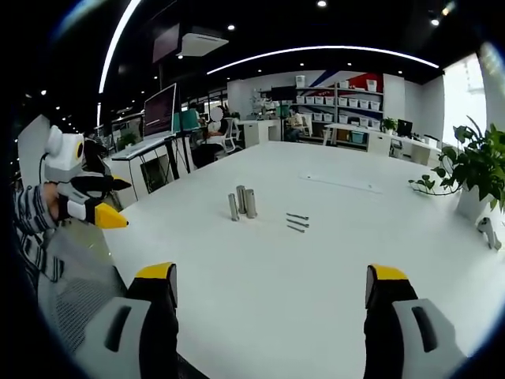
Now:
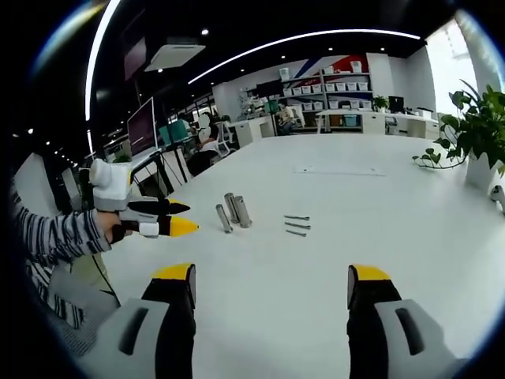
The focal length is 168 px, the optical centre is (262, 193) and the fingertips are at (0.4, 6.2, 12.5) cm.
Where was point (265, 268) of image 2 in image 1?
[267, 254]
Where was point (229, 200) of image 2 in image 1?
[240, 192]
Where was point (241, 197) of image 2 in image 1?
[252, 190]
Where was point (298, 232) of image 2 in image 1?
[298, 228]
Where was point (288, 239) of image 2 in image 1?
[289, 234]
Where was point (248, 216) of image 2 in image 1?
[254, 209]
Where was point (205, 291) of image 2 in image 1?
[210, 272]
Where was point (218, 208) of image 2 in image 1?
[230, 197]
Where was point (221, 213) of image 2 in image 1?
[232, 202]
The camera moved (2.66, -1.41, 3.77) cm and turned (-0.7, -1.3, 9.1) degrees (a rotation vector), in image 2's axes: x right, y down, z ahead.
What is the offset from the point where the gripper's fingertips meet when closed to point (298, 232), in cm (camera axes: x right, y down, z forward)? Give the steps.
Match in image 1: (298, 228)
Lens distortion: small
Without the rotation = (298, 228) rotated by (0.7, 1.3, -9.1) degrees = (307, 220)
Parallax in y = 220 - 232 = -12 px
Pixels from centre = 220 - 193 = 27 px
Depth = (focal length * move down - pixels from centre * move ahead) / parallax = (168 * (-1.41) - 27 * 3.77) / (-12) = (-236.88 - 101.79) / (-12) = -338.67 / (-12) = 28.2 cm
Right of the camera ≈ 6.3 cm
Down from the camera ≈ 6.8 cm
From the fingertips = (right, down, depth) - fingertips = (6.3, 6.8, 28.2) - (0.4, 6.2, 12.5) = (5.9, 0.6, 15.7) cm
Between the fingers? no
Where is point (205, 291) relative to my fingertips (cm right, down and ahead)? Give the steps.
Match in image 1: (210, 272)
Lens distortion: too large to triangulate
Estimated depth ≈ 21.0 cm
Right of the camera ≈ -8.6 cm
Down from the camera ≈ 14.8 cm
From the fingertips = (right, down, depth) - fingertips = (-8.6, 14.8, 21.0) - (0.4, 6.2, 12.5) = (-9.0, 8.6, 8.5) cm
Between the fingers? no
